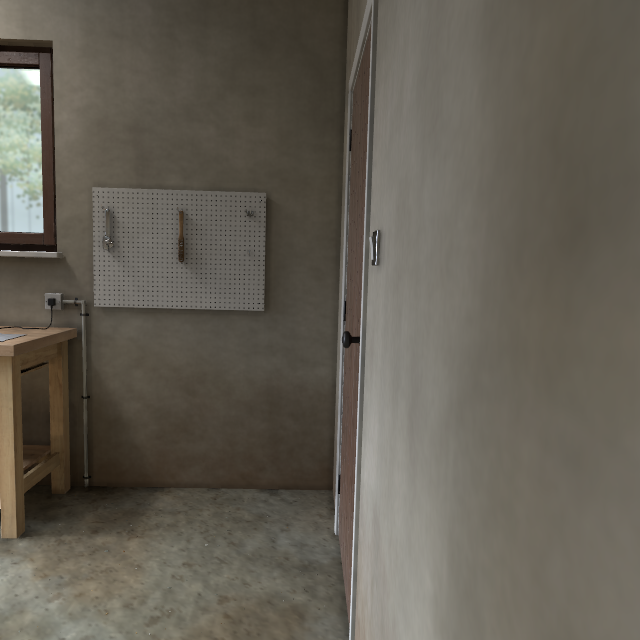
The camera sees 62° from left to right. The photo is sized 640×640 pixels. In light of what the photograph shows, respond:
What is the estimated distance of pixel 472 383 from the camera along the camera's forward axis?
21.82 inches

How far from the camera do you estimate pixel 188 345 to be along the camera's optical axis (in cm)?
289.0

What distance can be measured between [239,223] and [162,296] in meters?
0.564

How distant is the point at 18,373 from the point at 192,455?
1004 mm

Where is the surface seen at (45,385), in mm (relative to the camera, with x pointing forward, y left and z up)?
(2894, 1487, -355)

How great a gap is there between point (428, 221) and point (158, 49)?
251.8cm

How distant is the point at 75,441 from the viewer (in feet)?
9.607

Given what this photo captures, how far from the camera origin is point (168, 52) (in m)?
2.737

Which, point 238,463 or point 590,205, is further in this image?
point 238,463

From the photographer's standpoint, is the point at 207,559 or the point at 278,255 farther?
the point at 278,255

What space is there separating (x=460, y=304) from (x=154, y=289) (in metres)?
2.460

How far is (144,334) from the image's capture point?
2.878m

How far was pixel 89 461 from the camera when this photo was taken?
2.941 metres

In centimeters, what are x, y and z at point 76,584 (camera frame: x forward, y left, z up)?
(205.9, 93.8, -101.9)

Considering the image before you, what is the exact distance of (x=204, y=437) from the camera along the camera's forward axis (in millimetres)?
2943

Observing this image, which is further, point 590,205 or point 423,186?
point 423,186

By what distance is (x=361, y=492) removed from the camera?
155.6 cm

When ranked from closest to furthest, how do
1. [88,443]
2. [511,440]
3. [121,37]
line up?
1. [511,440]
2. [121,37]
3. [88,443]

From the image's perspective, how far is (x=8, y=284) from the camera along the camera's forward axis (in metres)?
2.835

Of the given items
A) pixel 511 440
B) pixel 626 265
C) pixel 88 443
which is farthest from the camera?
pixel 88 443

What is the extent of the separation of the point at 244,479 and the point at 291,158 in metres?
1.764

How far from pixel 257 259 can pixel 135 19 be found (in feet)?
4.451

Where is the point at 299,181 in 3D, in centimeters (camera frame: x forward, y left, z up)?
(281.7, 10.8, 73.0)
